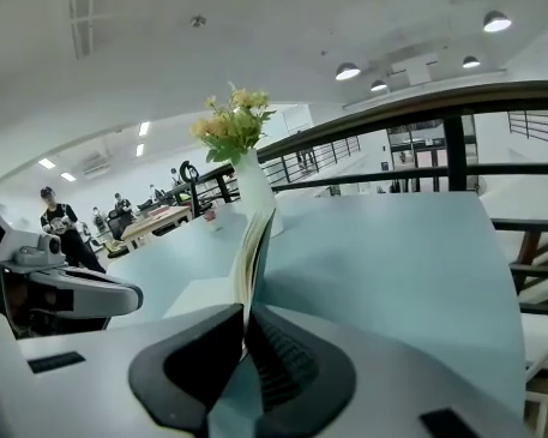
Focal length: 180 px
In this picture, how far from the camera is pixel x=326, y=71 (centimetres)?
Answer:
Roughly 395.7cm
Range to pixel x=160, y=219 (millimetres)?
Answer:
Roughly 1736mm
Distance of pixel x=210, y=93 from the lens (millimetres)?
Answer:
Roughly 2604mm
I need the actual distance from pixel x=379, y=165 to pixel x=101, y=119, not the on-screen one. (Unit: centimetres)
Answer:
Roughly 717.4cm
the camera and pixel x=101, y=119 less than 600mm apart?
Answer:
No
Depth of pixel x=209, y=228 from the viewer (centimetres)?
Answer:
Roughly 69.5cm
